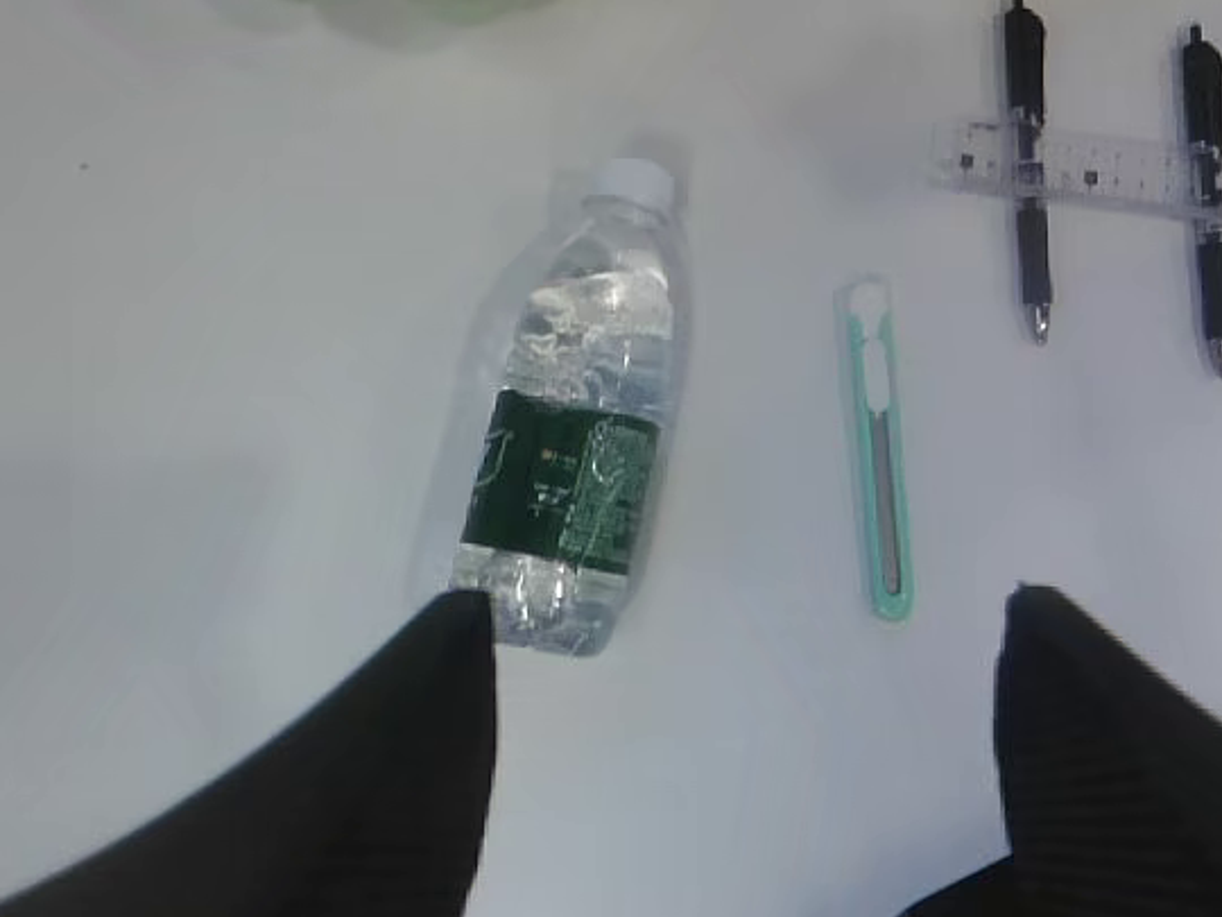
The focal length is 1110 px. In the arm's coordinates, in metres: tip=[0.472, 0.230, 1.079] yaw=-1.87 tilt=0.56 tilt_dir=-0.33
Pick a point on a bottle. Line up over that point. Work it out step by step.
Bottle: at (584, 399)
Going straight down, the gripper lands at: (713, 615)
Error right in the picture ≈ -0.046 m
Error up in the picture ≈ 0.073 m
Picture right, in the arm's axes = (cos(yaw), sin(yaw)) = (cos(-1.87), sin(-1.87)) = (-0.295, -0.956)
Picture up, in the arm's axes = (-sin(yaw), cos(yaw)) = (0.956, -0.295)
Move = error right × picture right + error up × picture up = -0.046 × (-0.295, -0.956) + 0.073 × (0.956, -0.295) = (0.083, 0.022) m
Goal = tip + move = (0.472, 0.230) + (0.083, 0.022) = (0.555, 0.252) m
Distance to move = √(0.083² + 0.022²) = 0.086 m
Already lined up (within 0.02 m)? 0.086 ≥ 0.02, so no
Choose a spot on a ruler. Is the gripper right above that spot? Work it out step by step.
Ruler: at (1109, 173)
Going straight down, the gripper lands at: (713, 615)
Error right in the picture ≈ 0.155 m
Error up in the picture ≈ 0.176 m
Picture right, in the arm's axes = (cos(yaw), sin(yaw)) = (cos(-1.87), sin(-1.87)) = (-0.295, -0.956)
Picture up, in the arm's axes = (-sin(yaw), cos(yaw)) = (0.956, -0.295)
Move = error right × picture right + error up × picture up = 0.155 × (-0.295, -0.956) + 0.176 × (0.956, -0.295) = (0.123, -0.200) m
Goal = tip + move = (0.472, 0.230) + (0.123, -0.200) = (0.595, 0.030) m
Distance to move = √(0.123² + (-0.200)²) = 0.235 m
Lined up (within 0.02 m)? 0.235 ≥ 0.02, so no
